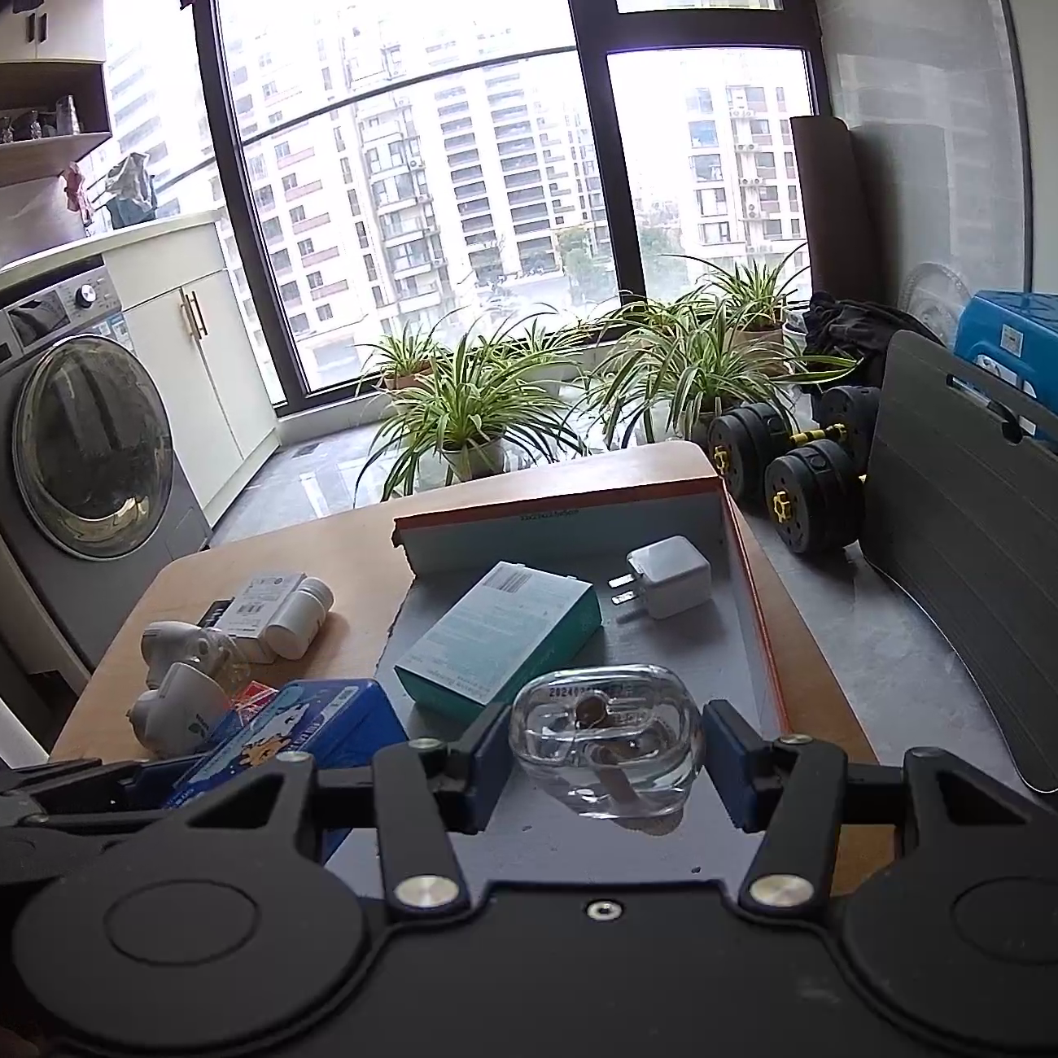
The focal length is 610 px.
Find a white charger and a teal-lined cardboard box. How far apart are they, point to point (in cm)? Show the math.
White charger: at (671, 578), depth ≈ 33.5 cm
Teal-lined cardboard box: at (521, 622), depth ≈ 31.7 cm
Gap in the image plane ≈ 8.4 cm
Depth gap = 33.5 - 31.7 = 1.8 cm
Total distance = √(gap in the image plane² + depth gap²) = √(8.4² + 1.8²) = 8.6 cm
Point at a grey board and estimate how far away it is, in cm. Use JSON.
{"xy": [1055, 574], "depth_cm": 52.2}
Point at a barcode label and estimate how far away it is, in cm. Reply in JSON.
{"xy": [512, 578], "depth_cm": 34.9}
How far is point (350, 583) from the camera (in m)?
0.438
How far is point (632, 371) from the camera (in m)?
1.173
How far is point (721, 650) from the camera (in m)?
0.322
